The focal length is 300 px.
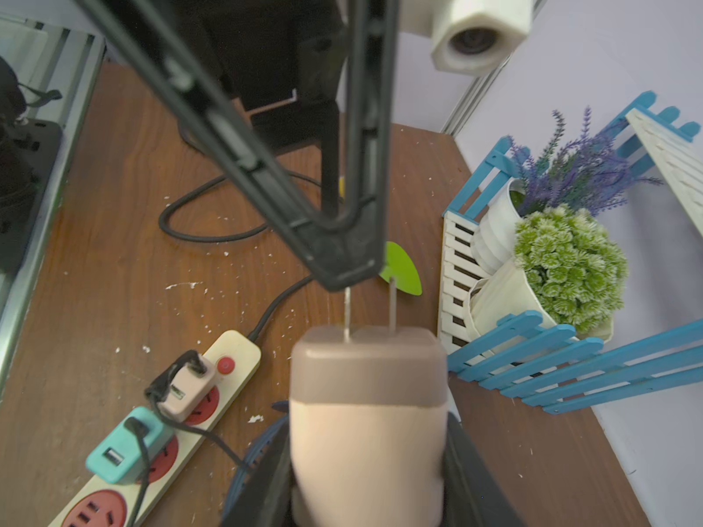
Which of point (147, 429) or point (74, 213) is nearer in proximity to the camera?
point (147, 429)

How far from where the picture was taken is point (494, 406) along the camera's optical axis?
15.84 inches

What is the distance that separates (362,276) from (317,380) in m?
0.025

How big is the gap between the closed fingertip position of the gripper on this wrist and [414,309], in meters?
0.353

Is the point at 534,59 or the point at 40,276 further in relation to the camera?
the point at 534,59

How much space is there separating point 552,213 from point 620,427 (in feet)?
1.161

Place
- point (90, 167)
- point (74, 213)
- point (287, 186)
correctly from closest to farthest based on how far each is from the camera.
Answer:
point (287, 186), point (74, 213), point (90, 167)

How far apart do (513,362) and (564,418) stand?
18.1 centimetres

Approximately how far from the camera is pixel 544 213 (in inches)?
14.79

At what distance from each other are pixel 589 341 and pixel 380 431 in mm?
324

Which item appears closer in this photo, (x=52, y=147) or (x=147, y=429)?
(x=147, y=429)

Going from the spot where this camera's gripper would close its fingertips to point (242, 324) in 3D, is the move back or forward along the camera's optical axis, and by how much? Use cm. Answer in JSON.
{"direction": "forward", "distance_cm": 25.5}

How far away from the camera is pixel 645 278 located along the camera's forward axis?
43.8 cm

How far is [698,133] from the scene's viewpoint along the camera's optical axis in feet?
1.288

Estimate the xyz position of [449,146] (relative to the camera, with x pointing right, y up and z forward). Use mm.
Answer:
(249, 275, 739)

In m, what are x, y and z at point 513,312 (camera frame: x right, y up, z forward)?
(0.199, -0.055, 0.356)

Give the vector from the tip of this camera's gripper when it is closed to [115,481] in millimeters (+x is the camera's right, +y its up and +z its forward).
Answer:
(-159, -83, 103)

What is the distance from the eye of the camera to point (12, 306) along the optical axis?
0.295 metres

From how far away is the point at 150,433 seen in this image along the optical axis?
0.700 feet

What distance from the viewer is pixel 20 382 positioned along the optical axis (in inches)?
10.59

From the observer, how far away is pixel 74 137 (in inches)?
16.07

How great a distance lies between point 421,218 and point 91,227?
48.2 centimetres

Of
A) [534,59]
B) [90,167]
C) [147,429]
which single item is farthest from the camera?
[534,59]

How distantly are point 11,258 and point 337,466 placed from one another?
1.373 ft

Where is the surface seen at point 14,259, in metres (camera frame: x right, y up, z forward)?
(-0.342, 0.003, 0.307)

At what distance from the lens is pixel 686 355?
0.279 metres

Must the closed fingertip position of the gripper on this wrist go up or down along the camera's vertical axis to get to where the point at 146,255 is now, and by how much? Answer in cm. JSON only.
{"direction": "up", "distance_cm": 6.0}
